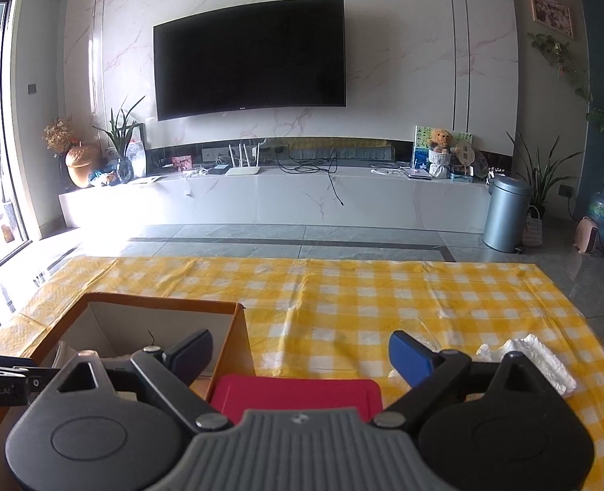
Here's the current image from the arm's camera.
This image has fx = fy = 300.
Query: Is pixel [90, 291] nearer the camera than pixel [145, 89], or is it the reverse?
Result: pixel [90, 291]
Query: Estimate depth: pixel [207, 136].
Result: 1.8m
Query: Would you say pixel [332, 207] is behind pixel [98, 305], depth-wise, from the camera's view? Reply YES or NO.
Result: YES
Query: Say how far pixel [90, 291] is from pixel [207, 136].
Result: 1.6m
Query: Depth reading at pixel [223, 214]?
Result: 1.8m
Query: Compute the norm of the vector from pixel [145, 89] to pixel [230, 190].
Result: 1.0m
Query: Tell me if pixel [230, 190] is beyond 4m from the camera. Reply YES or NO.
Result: NO
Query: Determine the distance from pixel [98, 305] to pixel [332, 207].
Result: 1.5m
